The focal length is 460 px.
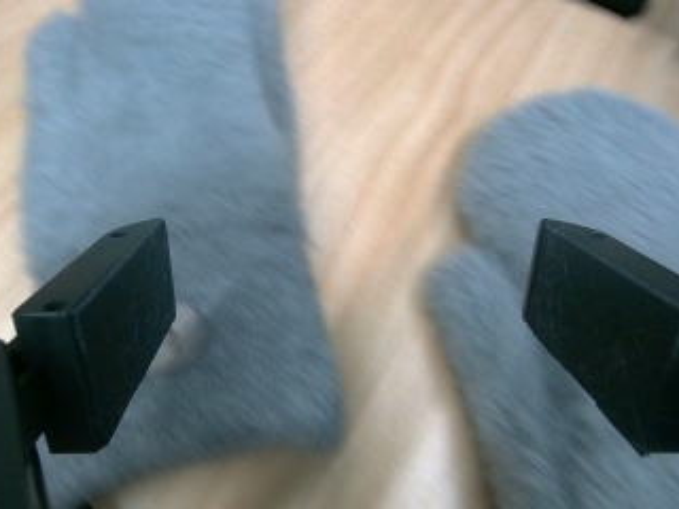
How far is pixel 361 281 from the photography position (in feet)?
0.534

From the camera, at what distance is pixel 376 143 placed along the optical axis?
18.8cm

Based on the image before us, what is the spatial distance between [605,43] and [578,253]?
196 millimetres

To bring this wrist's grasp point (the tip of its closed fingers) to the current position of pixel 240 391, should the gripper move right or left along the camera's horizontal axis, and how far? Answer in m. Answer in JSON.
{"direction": "left", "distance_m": 0.034}

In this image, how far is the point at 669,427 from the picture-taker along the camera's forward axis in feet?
0.249

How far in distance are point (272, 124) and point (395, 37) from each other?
7.9 centimetres

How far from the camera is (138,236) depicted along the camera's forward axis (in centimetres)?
9.0

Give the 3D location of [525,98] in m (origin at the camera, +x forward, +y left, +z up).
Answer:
(0.210, -0.083, 0.070)

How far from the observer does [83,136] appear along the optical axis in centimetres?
16.9

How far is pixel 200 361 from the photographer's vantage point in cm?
13.7

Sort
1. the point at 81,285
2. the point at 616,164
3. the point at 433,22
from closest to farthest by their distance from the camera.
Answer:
the point at 81,285, the point at 616,164, the point at 433,22

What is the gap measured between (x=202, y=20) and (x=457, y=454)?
0.635ft

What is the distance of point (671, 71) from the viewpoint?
0.230 metres

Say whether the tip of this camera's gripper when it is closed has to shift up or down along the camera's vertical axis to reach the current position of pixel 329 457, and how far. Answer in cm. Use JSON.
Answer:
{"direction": "down", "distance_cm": 5.5}

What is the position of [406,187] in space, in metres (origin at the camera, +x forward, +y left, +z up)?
(0.181, -0.026, 0.026)

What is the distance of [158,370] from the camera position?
0.439ft

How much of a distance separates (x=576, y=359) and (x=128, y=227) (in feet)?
0.312

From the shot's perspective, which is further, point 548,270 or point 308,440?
point 308,440

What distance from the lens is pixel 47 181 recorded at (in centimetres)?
16.0

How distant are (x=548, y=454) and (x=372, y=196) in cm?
10.5

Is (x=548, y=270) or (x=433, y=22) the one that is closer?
(x=548, y=270)

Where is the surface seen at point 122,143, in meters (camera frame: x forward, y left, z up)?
(0.170, 0.083, 0.042)

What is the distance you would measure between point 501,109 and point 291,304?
0.428 ft

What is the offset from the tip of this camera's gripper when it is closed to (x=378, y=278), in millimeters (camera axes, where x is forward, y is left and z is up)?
(51, -9, -2)

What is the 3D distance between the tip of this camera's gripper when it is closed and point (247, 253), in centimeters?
5.7

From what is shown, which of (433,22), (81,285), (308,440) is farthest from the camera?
(433,22)

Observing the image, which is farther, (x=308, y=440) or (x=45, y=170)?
(x=45, y=170)
